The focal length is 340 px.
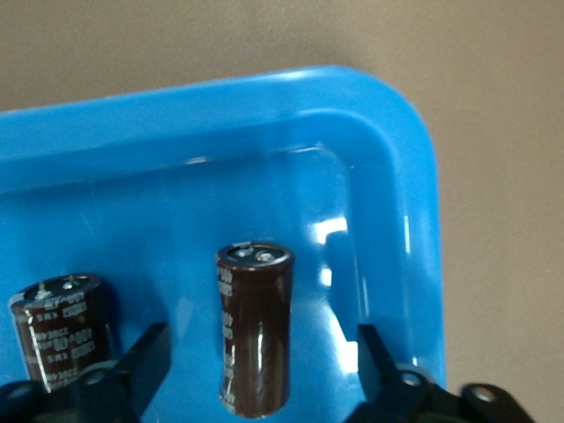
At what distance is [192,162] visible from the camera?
13.5cm

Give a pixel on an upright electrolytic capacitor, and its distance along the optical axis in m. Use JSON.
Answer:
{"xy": [256, 330], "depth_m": 0.120}

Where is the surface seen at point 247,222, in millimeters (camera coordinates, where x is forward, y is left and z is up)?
(142, 16, -3)

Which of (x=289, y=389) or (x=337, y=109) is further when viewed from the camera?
(x=289, y=389)

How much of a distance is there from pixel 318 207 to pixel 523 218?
0.09 metres

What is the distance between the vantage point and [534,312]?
15.9cm

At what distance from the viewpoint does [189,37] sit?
12.9 centimetres

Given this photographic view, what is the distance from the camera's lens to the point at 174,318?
15.0cm

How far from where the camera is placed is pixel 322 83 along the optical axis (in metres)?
0.10

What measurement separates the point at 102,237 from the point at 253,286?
7.2 cm

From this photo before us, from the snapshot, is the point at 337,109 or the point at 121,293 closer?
the point at 337,109

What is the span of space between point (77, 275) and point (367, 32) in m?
0.15

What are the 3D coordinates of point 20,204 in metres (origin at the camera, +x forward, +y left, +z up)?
(0.137, 0.107, 0.005)

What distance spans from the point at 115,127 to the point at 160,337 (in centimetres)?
8.6

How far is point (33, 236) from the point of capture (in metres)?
0.14

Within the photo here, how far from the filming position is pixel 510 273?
15.5cm

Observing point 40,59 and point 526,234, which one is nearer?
point 40,59

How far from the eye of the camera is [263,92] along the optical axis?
10.2cm
